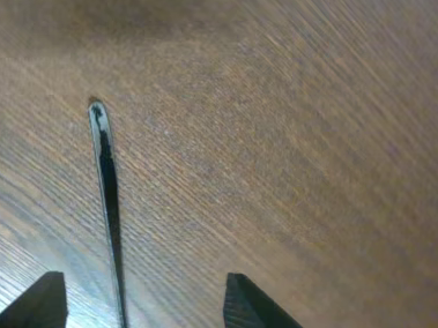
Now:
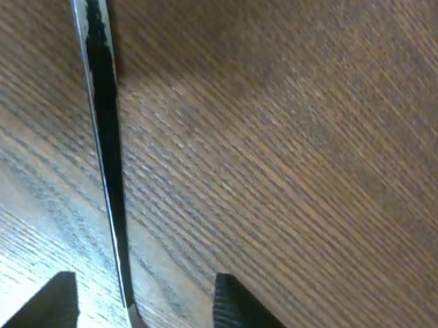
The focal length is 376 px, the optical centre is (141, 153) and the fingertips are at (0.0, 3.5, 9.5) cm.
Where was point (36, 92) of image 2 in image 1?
[67, 186]
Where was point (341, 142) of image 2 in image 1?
[262, 213]
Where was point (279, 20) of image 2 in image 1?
[215, 138]
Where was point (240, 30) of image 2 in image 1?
[192, 145]
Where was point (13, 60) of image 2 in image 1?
[53, 167]
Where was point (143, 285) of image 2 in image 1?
[135, 318]
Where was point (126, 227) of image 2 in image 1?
[123, 275]
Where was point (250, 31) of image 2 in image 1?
[198, 146]
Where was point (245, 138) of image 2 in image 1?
[199, 212]
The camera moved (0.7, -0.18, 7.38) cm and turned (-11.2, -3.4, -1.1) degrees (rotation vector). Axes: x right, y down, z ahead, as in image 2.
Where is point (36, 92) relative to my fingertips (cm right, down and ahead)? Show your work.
Same point in image 1: (67, 186)
Lens distortion: small
Without the rotation = (67, 186) rotated by (11.2, 3.4, 1.1) degrees = (90, 111)
Parallax in x = 90 − 36 = 54 px
Pixels from centre = 90 − 141 = -51 px
Depth = (focal length × move right − pixels from centre × move ahead) ÷ parallax = (376 × 0.7 − (-51) × 7.38) ÷ 54 = (263.2 − (-376.38)) ÷ 54 = 639.58 ÷ 54 = 11.8 cm
Right of the camera = (x − centre x) × depth ÷ focal length = (36 − 141) × 11.8 ÷ 376 = -3.3 cm
Down from the camera = (y − centre y) × depth ÷ focal length = (92 − 153) × 11.8 ÷ 376 = -1.9 cm
From the fingertips = (right, down, depth) − fingertips = (-3.3, -1.9, 11.8) − (0.0, 3.5, 9.5) = (-3.3, -5.4, 2.3) cm
If I closed now, would that point be between the fingertips? no
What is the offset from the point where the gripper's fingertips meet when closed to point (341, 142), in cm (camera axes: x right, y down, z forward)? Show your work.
Same point in image 1: (262, 213)
Lens distortion: small
Without the rotation = (262, 213) rotated by (11.2, 3.4, 1.1) degrees = (285, 142)
Parallax in x = 285 − 341 = -56 px
Pixels from centre = 285 − 141 = 144 px
Depth = (focal length × move right − pixels from centre × move ahead) ÷ parallax = (376 × 0.7 − 144 × 7.38) ÷ (-56) = (263.2 − 1062.72) ÷ (-56) = -799.52 ÷ (-56) = 14.3 cm
Right of the camera = (x − centre x) × depth ÷ focal length = (341 − 141) × 14.3 ÷ 376 = 7.6 cm
Down from the camera = (y − centre y) × depth ÷ focal length = (142 − 153) × 14.3 ÷ 376 = -0.4 cm
From the fingertips = (right, down, depth) − fingertips = (7.6, -0.4, 14.3) − (0.0, 3.5, 9.5) = (7.6, -3.9, 4.8) cm
If I closed now, would that point be between the fingertips? no
